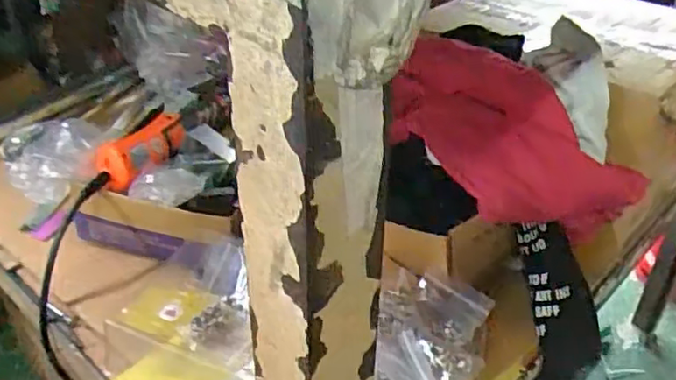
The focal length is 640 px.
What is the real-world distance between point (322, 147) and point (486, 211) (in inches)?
13.51

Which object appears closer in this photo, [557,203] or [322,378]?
[322,378]

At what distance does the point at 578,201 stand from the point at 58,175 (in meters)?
0.458

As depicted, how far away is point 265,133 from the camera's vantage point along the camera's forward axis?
0.205 metres

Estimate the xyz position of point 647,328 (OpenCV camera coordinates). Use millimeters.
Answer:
(505, 227, 1050)

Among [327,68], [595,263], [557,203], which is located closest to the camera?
[327,68]

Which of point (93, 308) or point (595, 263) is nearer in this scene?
point (93, 308)

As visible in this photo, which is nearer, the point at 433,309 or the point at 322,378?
the point at 322,378

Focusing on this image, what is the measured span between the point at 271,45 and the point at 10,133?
71.3 cm

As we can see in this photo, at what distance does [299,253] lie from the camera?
0.222 meters

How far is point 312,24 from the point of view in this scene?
0.559 feet

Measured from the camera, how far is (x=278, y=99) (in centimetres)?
19.1

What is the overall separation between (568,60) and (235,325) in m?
0.380

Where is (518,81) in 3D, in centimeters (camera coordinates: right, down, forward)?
(15.6, -9.3, 55.5)

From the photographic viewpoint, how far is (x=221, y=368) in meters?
0.511

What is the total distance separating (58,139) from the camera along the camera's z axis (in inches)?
23.97

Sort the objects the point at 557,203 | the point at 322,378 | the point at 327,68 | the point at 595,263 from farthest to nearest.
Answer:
the point at 595,263 > the point at 557,203 > the point at 322,378 > the point at 327,68

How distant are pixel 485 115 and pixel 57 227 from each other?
432 millimetres

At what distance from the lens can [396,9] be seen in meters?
0.189

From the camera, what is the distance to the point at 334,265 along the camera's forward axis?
23.1cm

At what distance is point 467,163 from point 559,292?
0.138 meters

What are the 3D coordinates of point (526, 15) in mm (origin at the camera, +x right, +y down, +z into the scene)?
(219, -202, 746)

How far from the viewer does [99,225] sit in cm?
62.1
